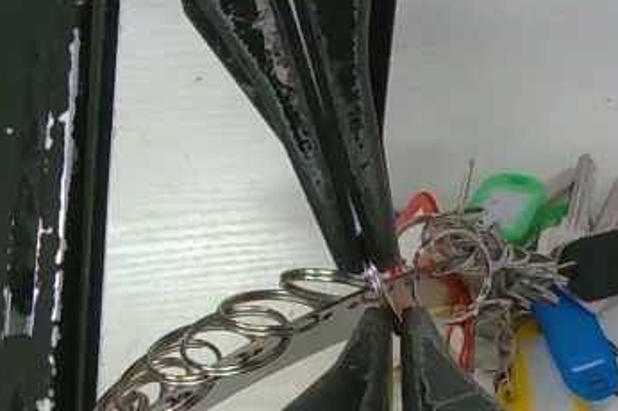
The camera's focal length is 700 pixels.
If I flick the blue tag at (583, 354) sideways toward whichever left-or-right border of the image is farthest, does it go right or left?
left

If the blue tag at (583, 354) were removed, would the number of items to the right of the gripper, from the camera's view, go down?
yes

